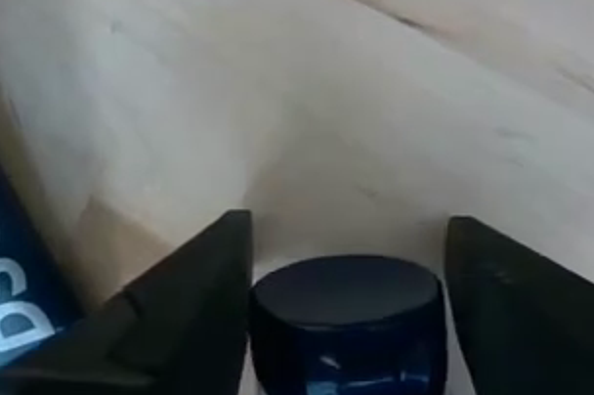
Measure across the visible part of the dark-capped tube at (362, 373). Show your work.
Real size ≈ 2.6 cm
Edges: (256, 377), (446, 370)
Size in pixels = sqrt((446 - 256)^2 + (377 - 370)^2) = 190 px
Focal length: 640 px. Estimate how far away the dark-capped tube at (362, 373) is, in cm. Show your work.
Depth = focal length * real size / size in pixels = 640 * 2.6 / 190 = 8.8 cm
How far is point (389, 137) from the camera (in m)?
0.108
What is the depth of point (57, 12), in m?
0.107
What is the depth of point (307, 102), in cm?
10.8
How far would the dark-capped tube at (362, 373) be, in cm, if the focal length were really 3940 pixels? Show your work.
Depth = focal length * real size / size in pixels = 3940 * 2.6 / 190 = 53.9 cm
